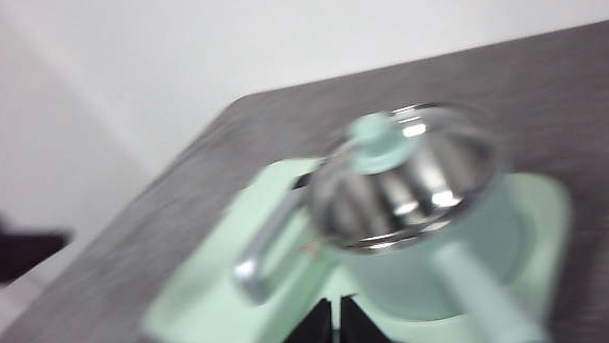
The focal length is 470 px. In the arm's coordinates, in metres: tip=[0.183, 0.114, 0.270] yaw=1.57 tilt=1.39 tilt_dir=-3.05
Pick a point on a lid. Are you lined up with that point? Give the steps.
Lid: pixel (409, 185)
Going straight down, the gripper lands: below the image
Error right in the image ≈ 0.008 m
Error up in the image ≈ 0.210 m
Image right, in the arm's axes = (cos(yaw), sin(yaw)) = (cos(1.57), sin(1.57)) = (0.001, 1.000)
Image up, in the arm's axes = (-sin(yaw), cos(yaw)) = (-1.000, 0.001)
Move = error right × image right + error up × image up = 0.008 × (0.001, 1.000) + 0.210 × (-1.000, 0.001) = (-0.210, 0.008) m
New position = tip + move = (0.183, 0.114) + (-0.210, 0.008) = (-0.027, 0.122) m
Distance to move = √((-0.210)² + 0.008²) = 0.210 m
Lined up (within 0.02 m)? 0.210 ≥ 0.02, so no
